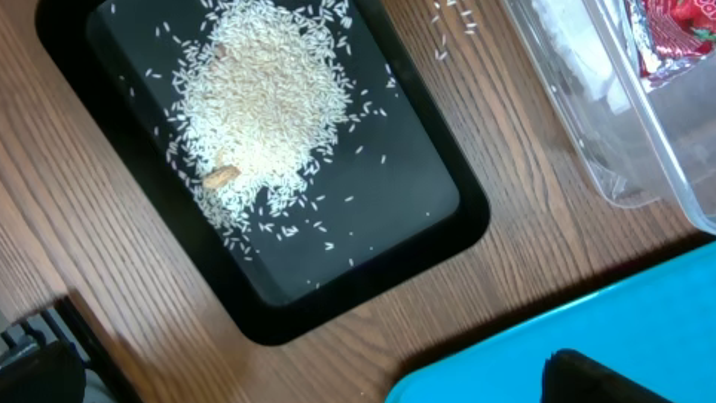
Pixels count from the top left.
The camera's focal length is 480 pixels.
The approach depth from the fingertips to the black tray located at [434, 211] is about 23.5 cm.
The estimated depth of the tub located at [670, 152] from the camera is 23.1 cm.
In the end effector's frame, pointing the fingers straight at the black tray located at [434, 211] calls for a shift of 8.5 cm to the right and 8.8 cm down.
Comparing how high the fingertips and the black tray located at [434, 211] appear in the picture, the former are lower.
